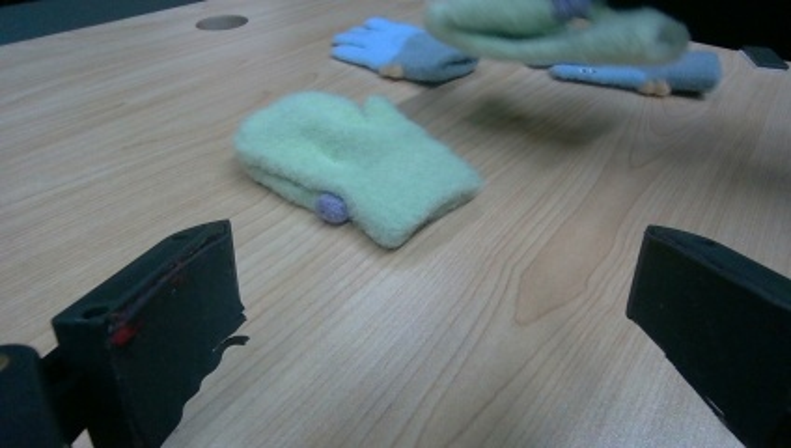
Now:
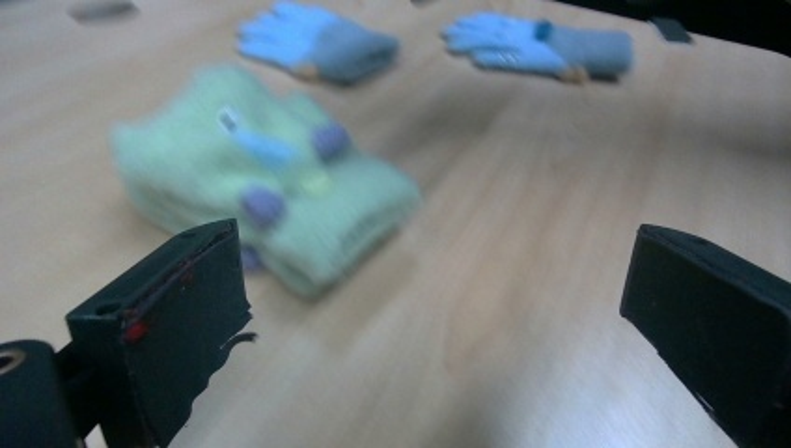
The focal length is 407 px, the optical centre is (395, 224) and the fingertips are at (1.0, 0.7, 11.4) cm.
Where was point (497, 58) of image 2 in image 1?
[576, 72]
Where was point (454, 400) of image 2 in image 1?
[524, 352]
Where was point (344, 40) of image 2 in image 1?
[429, 50]
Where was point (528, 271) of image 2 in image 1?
[602, 248]
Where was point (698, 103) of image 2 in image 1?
out of view
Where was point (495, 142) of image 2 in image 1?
[570, 140]
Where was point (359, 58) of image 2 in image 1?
[442, 66]
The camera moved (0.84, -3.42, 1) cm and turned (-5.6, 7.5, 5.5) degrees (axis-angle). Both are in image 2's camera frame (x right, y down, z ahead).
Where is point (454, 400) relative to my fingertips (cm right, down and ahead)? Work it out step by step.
Same point in image 1: (524, 352)
Lens distortion: small
With the camera's turn undone = (524, 352) rotated by (5.6, -7.5, -5.5) degrees = (474, 296)
Shift in y = 296 - 400 = -104 px
Pixels from centre = 296 - 224 = 72 px
Depth = (focal length * move down - pixels from centre * move ahead) / shift = (407 * (-3.42) - 72 * 1) / (-104) = (-1391.94 - 72) / (-104) = -1463.94 / (-104) = 14.1 cm
Right of the camera = (x - centre x) * depth / focal length = (454 - 395) * 14.1 / 407 = 2.0 cm
Down from the camera = (y - centre y) * depth / focal length = (400 - 224) * 14.1 / 407 = 6.1 cm
Offset = (right, down, depth) - fingertips = (2.0, 6.1, 14.1) - (1.0, 0.7, 11.4) = (1.0, 5.4, 2.7) cm
Between the fingers? no
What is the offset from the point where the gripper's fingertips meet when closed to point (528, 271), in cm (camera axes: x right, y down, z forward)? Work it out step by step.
Same point in image 1: (602, 248)
Lens distortion: small
With the camera's turn undone = (602, 248) rotated by (5.6, -7.5, -5.5) degrees = (538, 192)
Shift in y = 192 - 271 = -79 px
Pixels from centre = 192 - 224 = -32 px
Depth = (focal length * move down - pixels from centre * move ahead) / shift = (407 * (-3.42) - (-32) * 1) / (-79) = (-1391.94 - (-32)) / (-79) = -1359.94 / (-79) = 17.2 cm
Right of the camera = (x - centre x) * depth / focal length = (528 - 395) * 17.2 / 407 = 5.6 cm
Down from the camera = (y - centre y) * depth / focal length = (271 - 224) * 17.2 / 407 = 2.0 cm
Offset = (right, down, depth) - fingertips = (5.6, 2.0, 17.2) - (1.0, 0.7, 11.4) = (4.6, 1.3, 5.8) cm
Between the fingers? no
